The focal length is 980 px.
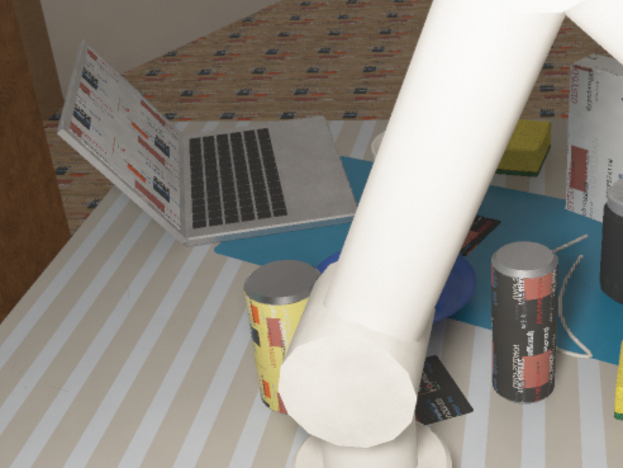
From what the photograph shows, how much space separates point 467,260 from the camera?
1.04 metres

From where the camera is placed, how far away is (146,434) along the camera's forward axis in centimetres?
84.4

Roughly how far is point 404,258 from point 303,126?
0.79m

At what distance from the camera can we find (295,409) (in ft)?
2.16

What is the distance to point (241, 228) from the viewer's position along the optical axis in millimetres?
1121

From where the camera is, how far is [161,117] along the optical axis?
1.35m

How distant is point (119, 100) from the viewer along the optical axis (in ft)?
4.09

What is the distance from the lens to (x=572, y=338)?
896mm

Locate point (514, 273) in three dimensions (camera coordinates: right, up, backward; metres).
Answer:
(0.160, -0.031, -0.765)

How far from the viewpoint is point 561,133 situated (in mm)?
1288

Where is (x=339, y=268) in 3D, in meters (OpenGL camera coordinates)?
(0.019, -0.022, -0.639)

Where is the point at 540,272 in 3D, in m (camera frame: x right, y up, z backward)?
(0.179, -0.030, -0.763)

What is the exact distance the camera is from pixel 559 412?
0.81 m
